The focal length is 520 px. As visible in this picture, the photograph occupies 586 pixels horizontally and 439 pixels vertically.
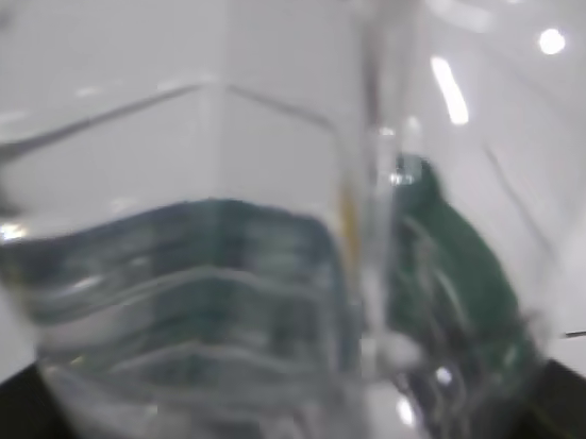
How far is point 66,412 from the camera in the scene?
0.229 feet

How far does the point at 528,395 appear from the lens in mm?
71

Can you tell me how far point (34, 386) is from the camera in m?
0.075

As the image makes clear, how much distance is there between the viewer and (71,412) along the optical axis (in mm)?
71

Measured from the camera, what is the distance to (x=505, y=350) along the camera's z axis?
0.275 ft

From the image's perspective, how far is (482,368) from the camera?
84mm

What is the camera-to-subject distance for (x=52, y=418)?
6.7 cm

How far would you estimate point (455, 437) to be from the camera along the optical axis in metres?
0.095

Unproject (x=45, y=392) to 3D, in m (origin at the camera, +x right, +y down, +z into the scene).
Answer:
(-0.034, 0.024, 0.074)

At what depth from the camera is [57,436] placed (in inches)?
2.59
